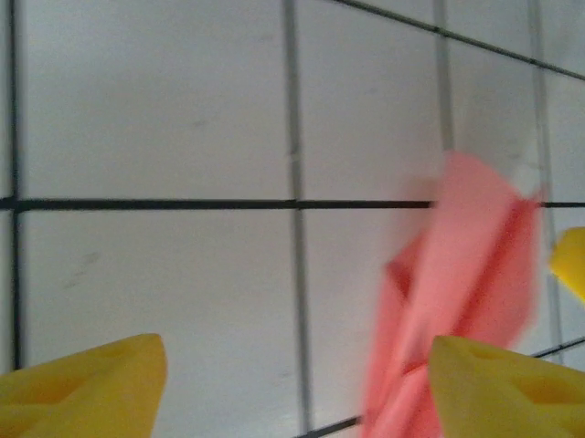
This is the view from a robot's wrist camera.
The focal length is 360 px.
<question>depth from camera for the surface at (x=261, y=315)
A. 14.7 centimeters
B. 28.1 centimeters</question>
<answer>A</answer>
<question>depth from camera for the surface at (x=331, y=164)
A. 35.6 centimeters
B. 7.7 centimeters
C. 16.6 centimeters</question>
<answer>C</answer>
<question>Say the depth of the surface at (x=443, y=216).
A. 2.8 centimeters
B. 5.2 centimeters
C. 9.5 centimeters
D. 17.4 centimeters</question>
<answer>D</answer>
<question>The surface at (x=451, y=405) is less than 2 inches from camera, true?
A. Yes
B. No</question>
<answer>B</answer>
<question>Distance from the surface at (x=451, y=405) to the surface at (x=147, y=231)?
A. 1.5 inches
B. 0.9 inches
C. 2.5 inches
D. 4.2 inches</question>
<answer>D</answer>
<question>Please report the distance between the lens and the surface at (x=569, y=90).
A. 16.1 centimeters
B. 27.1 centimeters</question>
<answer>B</answer>
